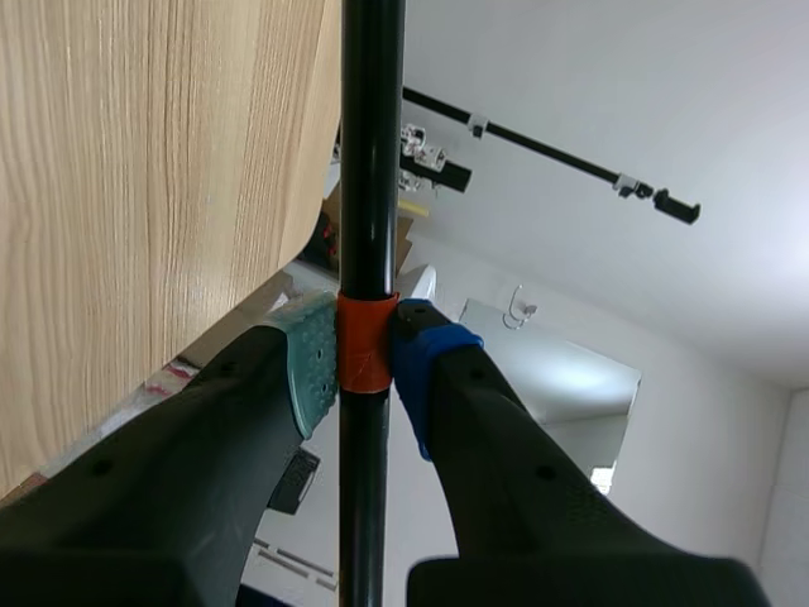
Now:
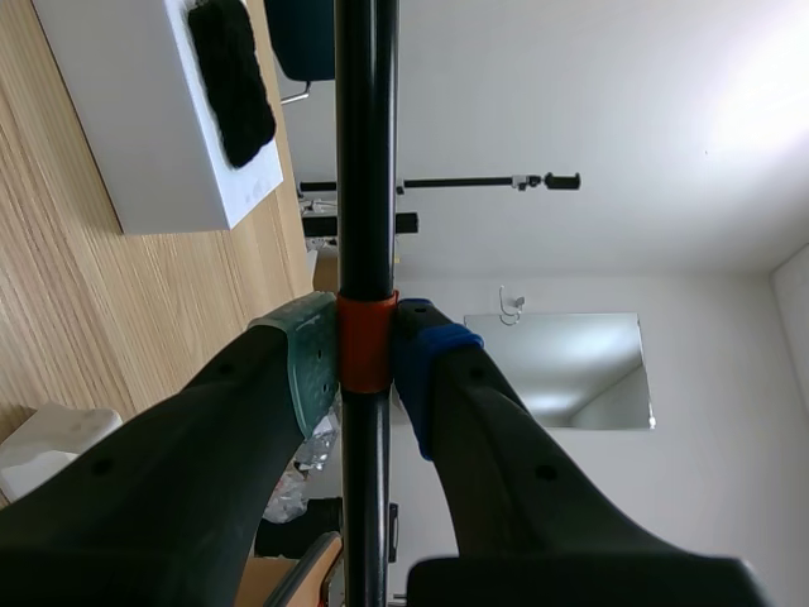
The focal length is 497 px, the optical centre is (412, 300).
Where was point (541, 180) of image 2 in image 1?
[652, 194]
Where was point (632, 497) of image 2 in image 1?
hidden
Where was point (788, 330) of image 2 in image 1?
[779, 455]
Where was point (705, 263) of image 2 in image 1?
[732, 353]
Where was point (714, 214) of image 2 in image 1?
[775, 311]
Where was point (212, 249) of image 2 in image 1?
[129, 27]
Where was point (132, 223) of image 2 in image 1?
out of view
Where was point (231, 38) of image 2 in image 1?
out of view
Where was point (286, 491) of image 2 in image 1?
hidden
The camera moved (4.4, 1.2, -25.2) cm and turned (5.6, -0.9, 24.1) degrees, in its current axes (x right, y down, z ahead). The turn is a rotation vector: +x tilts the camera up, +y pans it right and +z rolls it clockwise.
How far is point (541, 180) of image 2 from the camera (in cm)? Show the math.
Same point in image 1: (652, 194)
Lens distortion: small
Without the rotation = (652, 194) rotated by (-5.6, 0.9, -24.1) degrees = (602, 154)
Parallax in x = 602 − 541 = 61 px
Pixels from centre = 602 − 412 = 190 px
Depth = (focal length × move right − pixels from centre × move ahead) ÷ parallax = (497 × 4.4 − 190 × (-25.2)) ÷ 61 = (2186.8 − (-4788)) ÷ 61 = 6974.8 ÷ 61 = 114.3 cm
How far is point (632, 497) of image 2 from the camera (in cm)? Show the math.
Same point in image 1: hidden, so can't triangulate
Depth ≈ 229.5 cm
